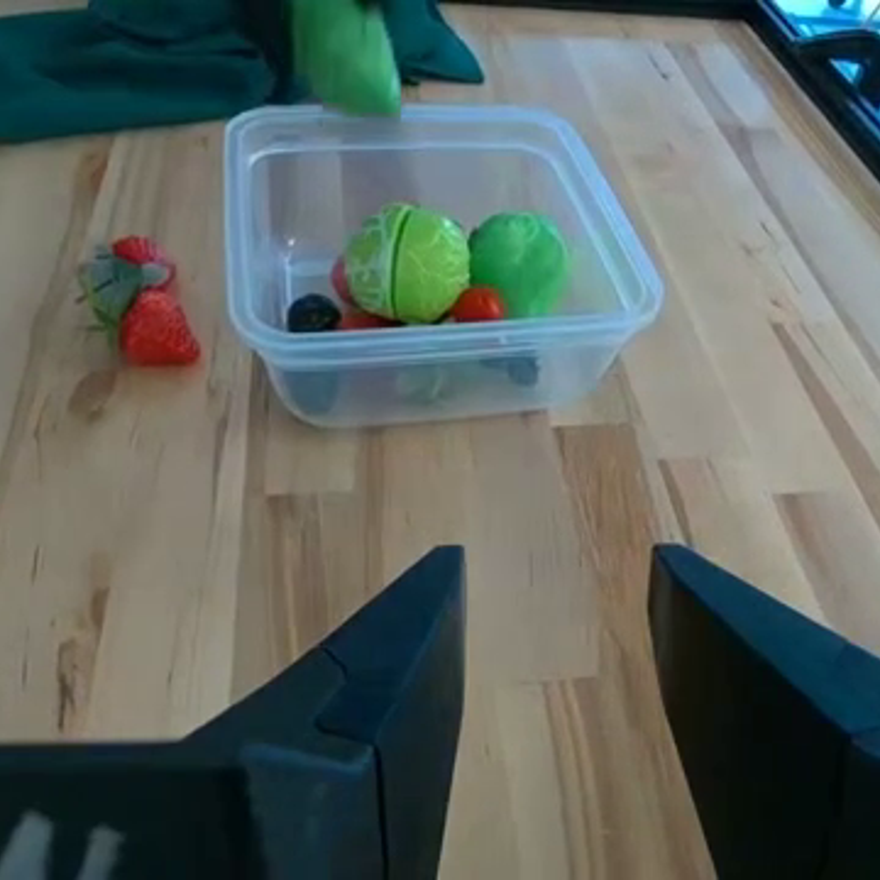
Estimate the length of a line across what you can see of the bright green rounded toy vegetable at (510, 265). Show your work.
Physical size ≈ 4.5 cm
Opposite edges: (470, 265), (568, 265)
Apparent size = 568 − 470 = 98 px
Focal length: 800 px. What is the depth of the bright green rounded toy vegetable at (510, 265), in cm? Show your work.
Depth = focal length × physical size ÷ apparent size = 800 × 4.5 ÷ 98 = 36.7 cm
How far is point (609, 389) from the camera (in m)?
0.372
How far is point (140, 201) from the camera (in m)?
0.426
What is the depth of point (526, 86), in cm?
56.6
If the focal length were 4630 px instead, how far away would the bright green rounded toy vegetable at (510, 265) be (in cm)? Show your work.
Depth = focal length × physical size ÷ apparent size = 4630 × 4.5 ÷ 98 = 212.6 cm
